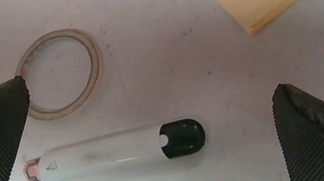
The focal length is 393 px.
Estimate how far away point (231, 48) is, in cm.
33.5
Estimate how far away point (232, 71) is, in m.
0.33
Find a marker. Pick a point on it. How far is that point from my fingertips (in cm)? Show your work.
Where the fingertips would meet: pixel (150, 90), depth ≈ 14.9 cm
Marker: pixel (117, 151), depth ≈ 31.5 cm
Forward = object depth - fingertip depth = 31.5 - 14.9 = 16.6 cm
Right of the fingertips ≈ -2.8 cm
Down from the fingertips ≈ 6.9 cm
Distance = √(forward² + right² + down²) = √(16.6² + (-2.8)² + 6.9²) = 18.2 cm
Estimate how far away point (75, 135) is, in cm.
35.0
